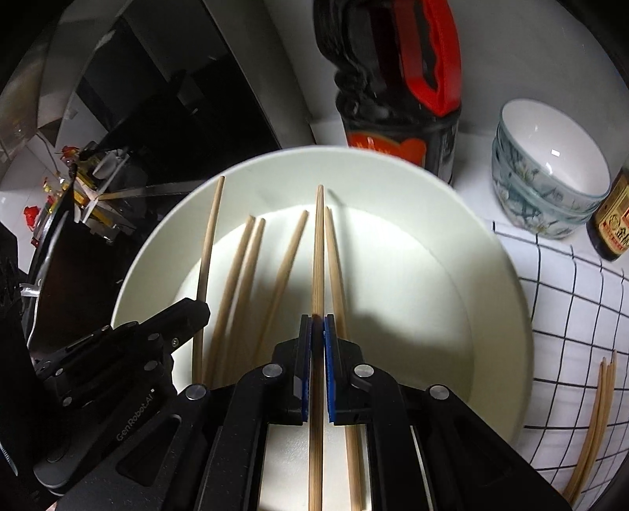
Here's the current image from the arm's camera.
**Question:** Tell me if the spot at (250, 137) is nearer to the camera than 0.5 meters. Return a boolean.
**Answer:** true

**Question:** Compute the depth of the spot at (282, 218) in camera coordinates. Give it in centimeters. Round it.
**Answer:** 21

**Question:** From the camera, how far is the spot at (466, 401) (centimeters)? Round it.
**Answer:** 11

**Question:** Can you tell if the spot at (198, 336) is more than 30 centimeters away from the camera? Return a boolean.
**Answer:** false

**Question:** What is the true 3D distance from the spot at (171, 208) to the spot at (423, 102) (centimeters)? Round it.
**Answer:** 38

